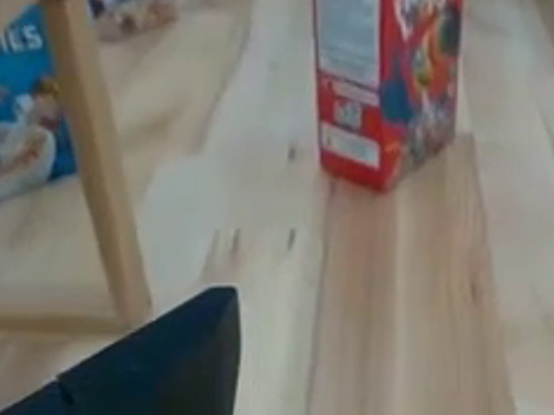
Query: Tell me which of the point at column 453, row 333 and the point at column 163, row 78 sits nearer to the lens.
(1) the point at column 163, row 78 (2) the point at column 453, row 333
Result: 2
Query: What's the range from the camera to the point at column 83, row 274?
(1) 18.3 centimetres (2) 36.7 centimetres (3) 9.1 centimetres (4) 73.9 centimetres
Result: 2
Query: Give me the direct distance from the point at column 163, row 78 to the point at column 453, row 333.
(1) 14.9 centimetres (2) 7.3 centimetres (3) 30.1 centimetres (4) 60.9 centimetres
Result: 3
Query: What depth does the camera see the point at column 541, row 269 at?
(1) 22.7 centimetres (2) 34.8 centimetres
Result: 2
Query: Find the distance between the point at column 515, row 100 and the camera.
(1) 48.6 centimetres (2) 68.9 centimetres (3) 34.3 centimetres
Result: 1
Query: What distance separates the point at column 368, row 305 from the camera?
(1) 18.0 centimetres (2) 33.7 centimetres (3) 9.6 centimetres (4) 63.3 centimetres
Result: 2
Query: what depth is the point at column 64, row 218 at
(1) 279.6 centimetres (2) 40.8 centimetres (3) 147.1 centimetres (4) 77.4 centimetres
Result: 2
